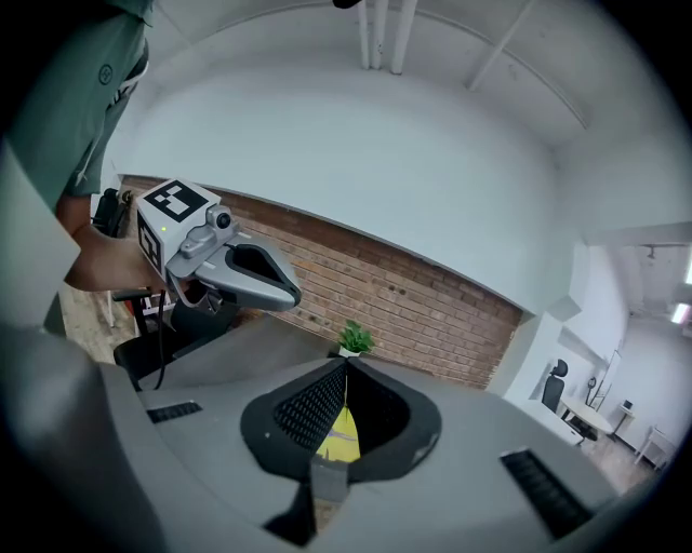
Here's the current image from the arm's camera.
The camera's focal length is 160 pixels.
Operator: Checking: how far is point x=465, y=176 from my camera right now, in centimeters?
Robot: 79 centimeters
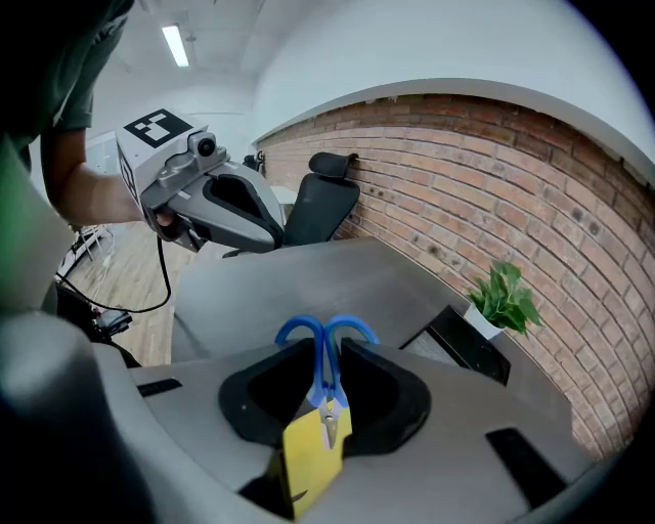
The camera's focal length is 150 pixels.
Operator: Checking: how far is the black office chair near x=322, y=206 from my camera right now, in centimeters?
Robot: 83 centimeters
